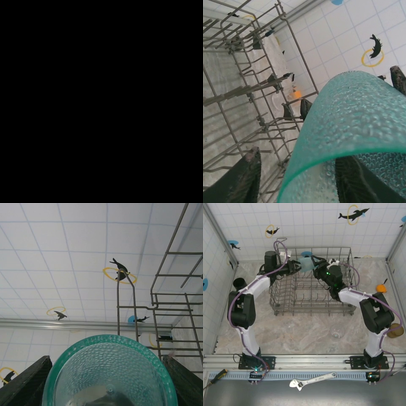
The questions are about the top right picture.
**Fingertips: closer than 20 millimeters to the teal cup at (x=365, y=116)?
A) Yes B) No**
B)

